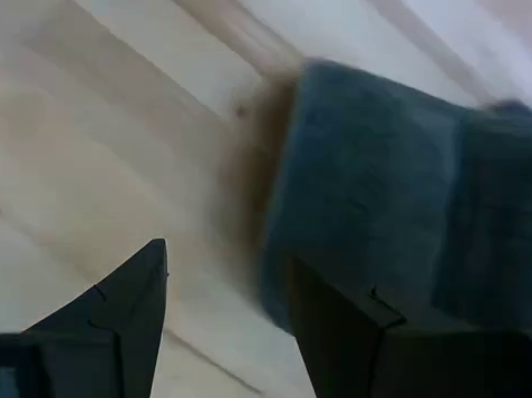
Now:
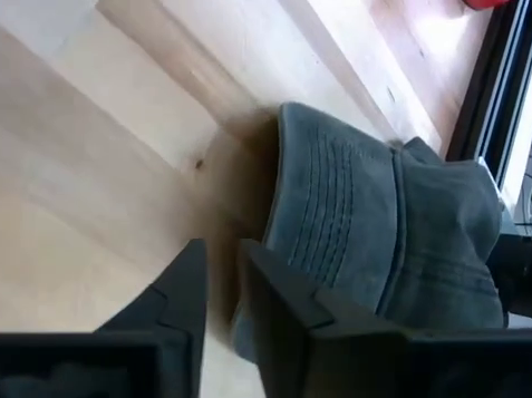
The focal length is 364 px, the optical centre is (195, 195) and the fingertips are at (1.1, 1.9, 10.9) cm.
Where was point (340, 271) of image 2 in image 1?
[374, 220]
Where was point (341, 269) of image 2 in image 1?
[376, 218]
